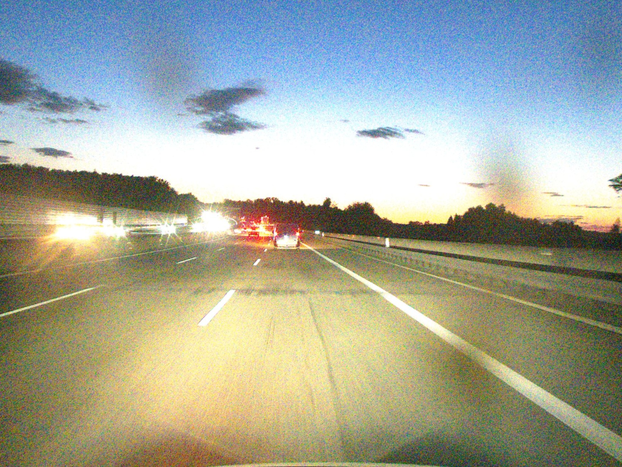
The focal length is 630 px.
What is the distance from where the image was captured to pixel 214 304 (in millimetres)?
13155

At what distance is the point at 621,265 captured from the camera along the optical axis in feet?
44.7

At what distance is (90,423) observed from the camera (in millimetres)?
4966

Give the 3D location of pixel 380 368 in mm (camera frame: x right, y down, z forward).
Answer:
(801, 1486, 7259)

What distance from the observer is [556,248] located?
55.2ft

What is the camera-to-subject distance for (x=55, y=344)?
8.27 metres

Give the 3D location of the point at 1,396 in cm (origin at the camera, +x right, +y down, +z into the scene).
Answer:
(-283, 142, 571)

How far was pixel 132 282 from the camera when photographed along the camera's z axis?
1769 cm

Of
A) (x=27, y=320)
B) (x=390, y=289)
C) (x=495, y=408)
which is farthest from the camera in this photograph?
(x=390, y=289)

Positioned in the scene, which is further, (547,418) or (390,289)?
(390,289)

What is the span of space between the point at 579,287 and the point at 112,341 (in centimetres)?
921

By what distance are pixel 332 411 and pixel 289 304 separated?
8.02m

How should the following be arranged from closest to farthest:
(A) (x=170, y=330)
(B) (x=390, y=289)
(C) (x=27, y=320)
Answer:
(A) (x=170, y=330)
(C) (x=27, y=320)
(B) (x=390, y=289)

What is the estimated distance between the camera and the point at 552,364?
25.2 ft

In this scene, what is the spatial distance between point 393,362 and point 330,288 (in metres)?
9.46

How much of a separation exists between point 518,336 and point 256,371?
15.7 feet

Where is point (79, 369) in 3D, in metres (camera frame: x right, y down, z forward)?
(-2.54, 1.42, 6.88)

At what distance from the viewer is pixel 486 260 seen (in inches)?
882

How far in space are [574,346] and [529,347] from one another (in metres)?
0.67

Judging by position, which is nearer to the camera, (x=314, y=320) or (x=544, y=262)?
(x=314, y=320)

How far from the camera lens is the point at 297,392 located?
618 cm

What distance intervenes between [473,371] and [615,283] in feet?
18.1
